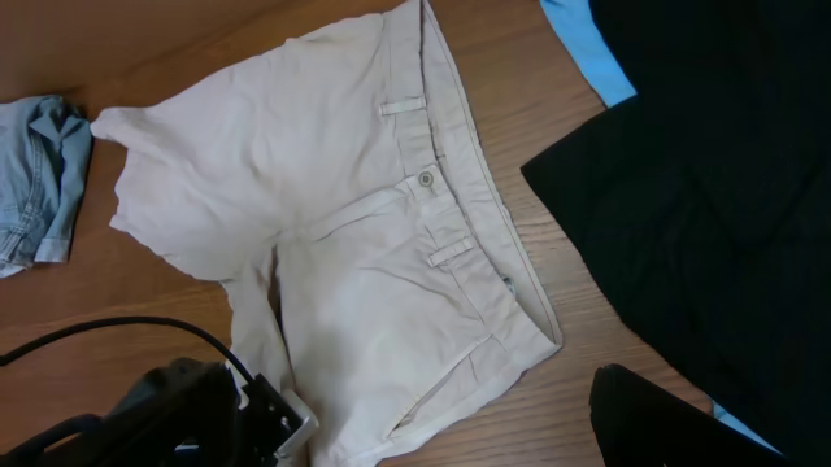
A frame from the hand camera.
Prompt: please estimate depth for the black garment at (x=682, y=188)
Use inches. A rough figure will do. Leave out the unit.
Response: 15

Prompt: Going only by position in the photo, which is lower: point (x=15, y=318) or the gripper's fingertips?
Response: The gripper's fingertips

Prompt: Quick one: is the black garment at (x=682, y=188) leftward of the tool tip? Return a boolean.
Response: False

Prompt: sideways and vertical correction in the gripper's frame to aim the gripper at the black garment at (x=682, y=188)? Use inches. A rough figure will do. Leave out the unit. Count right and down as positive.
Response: (9, 2)

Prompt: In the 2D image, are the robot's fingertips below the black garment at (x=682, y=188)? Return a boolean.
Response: True

